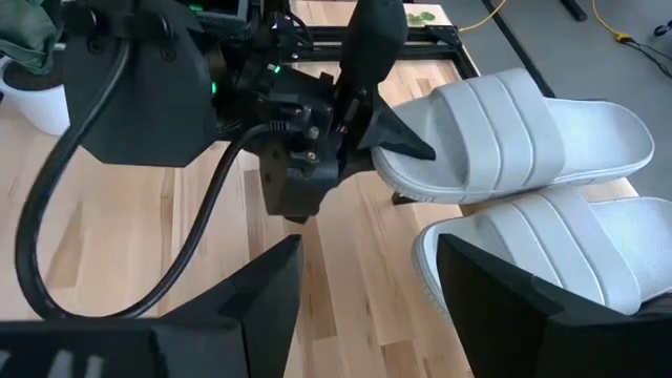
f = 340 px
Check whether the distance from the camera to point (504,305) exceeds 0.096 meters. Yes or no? No
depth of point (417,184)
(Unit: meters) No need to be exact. 0.25 meters
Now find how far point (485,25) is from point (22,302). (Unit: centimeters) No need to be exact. 272 centimeters
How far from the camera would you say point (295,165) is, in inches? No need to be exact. 8 inches
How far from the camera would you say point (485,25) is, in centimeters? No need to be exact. 236 centimeters
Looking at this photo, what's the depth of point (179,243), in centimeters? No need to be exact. 40 centimeters
